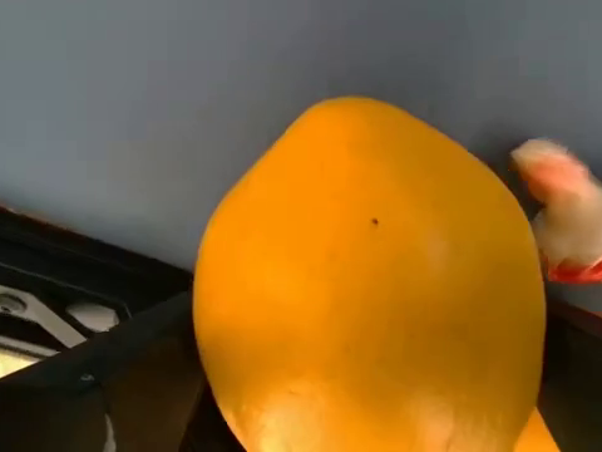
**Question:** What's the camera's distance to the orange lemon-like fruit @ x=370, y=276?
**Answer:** 2.6 in

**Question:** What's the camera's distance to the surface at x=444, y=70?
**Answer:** 3.5 in

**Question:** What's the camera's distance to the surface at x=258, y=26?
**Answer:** 3.5 in

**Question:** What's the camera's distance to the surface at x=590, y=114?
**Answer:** 3.6 in

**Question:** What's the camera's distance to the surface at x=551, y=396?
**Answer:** 2.9 in

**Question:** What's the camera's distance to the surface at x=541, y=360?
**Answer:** 2.9 in

